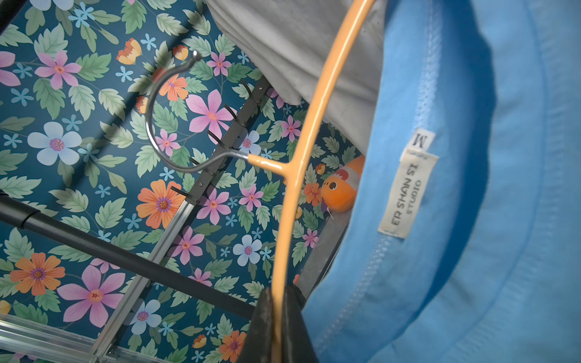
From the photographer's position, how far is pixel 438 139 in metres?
0.091

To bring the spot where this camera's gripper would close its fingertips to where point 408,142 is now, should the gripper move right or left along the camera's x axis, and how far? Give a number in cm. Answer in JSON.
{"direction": "right", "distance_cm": 5.7}

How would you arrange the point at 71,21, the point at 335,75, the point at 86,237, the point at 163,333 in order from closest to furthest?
1. the point at 335,75
2. the point at 86,237
3. the point at 71,21
4. the point at 163,333

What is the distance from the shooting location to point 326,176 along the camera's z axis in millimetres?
682

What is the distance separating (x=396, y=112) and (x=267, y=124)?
0.536 metres

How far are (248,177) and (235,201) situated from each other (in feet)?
0.244

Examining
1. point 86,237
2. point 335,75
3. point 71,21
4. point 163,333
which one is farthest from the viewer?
point 163,333

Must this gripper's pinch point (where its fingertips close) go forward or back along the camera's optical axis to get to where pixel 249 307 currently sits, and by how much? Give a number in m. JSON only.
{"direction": "forward", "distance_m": 0.275}

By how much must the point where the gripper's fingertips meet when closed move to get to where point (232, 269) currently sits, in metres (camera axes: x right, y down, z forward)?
(-0.138, 0.185, 0.495)

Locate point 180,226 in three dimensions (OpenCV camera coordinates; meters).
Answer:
(-0.253, 0.104, 0.516)

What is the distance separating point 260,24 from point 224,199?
0.395 m

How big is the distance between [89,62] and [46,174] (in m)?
0.251

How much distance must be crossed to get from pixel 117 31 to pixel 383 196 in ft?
2.151

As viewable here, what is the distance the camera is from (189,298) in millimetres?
551

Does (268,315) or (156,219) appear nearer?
(268,315)

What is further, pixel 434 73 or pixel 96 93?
pixel 96 93

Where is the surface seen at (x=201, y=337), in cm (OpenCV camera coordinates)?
(-21.8, 40.3, 56.6)

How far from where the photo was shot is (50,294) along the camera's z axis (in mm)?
450

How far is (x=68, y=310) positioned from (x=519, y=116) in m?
0.755

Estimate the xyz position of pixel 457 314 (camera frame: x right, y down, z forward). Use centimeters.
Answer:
(8.0, 5.5, 9.1)

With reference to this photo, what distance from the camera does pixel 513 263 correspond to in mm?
79

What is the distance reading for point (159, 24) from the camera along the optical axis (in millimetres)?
494

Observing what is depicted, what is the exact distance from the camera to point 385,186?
3.68 inches

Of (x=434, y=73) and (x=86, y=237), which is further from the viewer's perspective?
(x=86, y=237)

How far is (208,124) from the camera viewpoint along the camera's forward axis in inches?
21.39

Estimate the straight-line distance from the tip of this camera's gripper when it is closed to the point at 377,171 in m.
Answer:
0.071

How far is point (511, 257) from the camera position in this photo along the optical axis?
0.261ft
